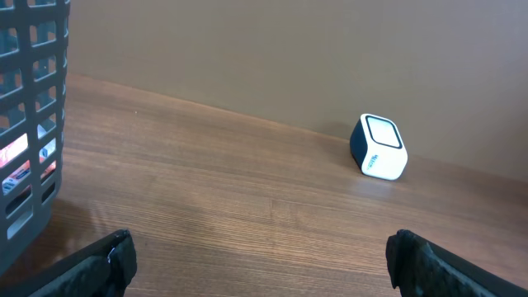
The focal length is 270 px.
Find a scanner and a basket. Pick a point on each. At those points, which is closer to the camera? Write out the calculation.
Scanner: at (379, 148), depth ≈ 51.1 cm
Basket: at (30, 124), depth ≈ 18.0 cm
Depths: 18.0 < 51.1
Closer: basket
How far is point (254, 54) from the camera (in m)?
0.558
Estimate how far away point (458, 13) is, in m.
0.524
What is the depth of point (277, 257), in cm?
30.8
